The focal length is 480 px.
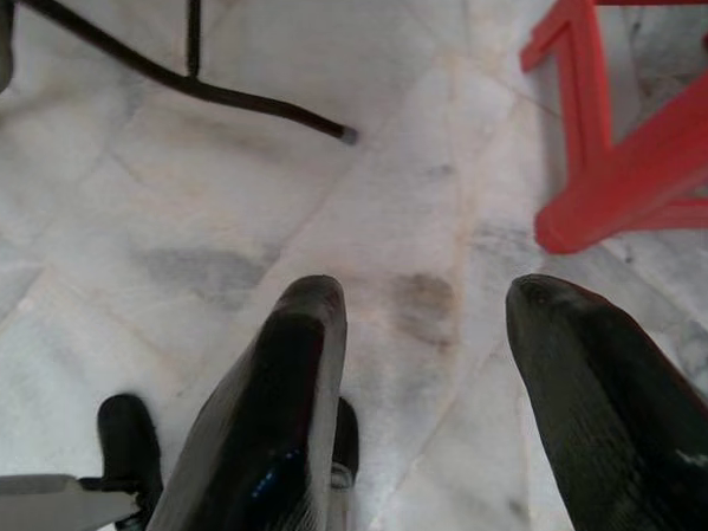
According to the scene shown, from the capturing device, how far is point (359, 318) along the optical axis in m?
0.69

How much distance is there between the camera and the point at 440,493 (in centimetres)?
64.3

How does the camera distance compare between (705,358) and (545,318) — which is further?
(705,358)

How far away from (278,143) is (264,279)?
8.40 inches

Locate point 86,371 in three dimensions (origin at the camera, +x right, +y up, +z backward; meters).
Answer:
(-0.377, -0.150, -0.680)

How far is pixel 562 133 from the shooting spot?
736 millimetres

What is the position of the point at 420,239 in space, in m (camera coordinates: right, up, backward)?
(0.098, 0.038, -0.706)

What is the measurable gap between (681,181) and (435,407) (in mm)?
401

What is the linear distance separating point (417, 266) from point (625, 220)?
274 mm

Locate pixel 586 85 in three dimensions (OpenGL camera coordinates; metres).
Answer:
(0.290, 0.223, -0.586)

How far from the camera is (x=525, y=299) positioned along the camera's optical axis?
92mm

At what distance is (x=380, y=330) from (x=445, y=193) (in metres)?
0.23

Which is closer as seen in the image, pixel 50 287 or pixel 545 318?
pixel 545 318

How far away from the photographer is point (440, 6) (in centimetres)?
78.9

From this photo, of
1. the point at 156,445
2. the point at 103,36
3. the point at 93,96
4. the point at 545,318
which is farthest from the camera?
the point at 93,96

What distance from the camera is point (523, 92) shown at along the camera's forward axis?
750 millimetres

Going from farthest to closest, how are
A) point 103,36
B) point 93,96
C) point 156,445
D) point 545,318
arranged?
point 93,96 → point 156,445 → point 103,36 → point 545,318

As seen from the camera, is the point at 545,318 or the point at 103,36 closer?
the point at 545,318

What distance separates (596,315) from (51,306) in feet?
2.59

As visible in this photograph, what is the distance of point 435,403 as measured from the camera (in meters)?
0.66

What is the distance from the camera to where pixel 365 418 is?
0.66 meters

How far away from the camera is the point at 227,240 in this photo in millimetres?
711

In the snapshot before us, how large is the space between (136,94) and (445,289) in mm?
577
